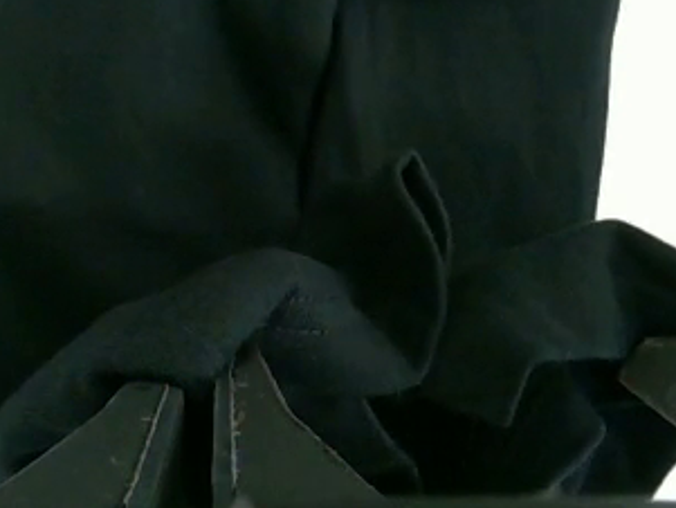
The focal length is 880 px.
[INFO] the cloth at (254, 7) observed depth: 20.3 cm.
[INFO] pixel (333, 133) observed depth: 22.4 cm.
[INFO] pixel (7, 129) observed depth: 17.5 cm.
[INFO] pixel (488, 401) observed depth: 18.8 cm.
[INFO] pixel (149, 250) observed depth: 19.9 cm.
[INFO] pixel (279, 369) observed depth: 14.9 cm.
